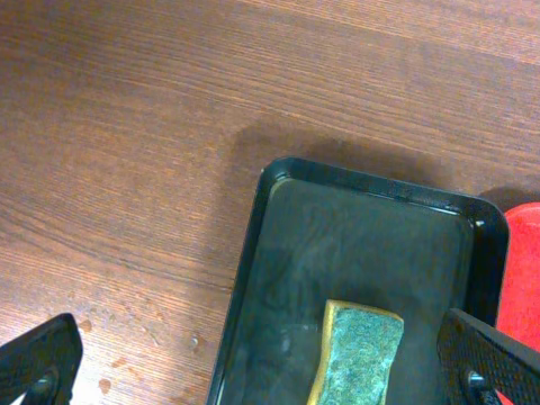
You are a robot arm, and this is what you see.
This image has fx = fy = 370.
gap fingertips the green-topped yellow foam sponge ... 199 millimeters
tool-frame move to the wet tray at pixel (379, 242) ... right: 98 millimeters / down: 92 millimeters / forward: 189 millimeters
